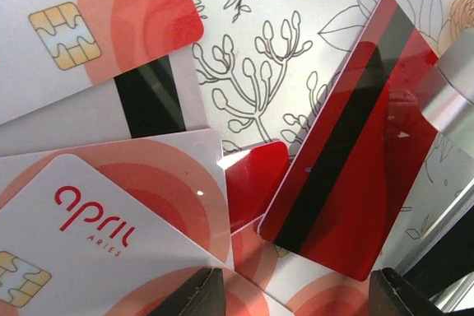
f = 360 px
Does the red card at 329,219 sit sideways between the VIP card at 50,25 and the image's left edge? no
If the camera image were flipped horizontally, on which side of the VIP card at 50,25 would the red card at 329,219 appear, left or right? left
